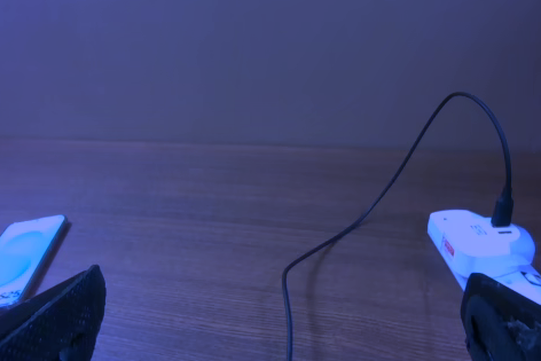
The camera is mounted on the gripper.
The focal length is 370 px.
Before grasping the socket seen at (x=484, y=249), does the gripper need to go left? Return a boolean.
false
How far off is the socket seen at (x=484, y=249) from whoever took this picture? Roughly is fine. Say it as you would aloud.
thirty centimetres
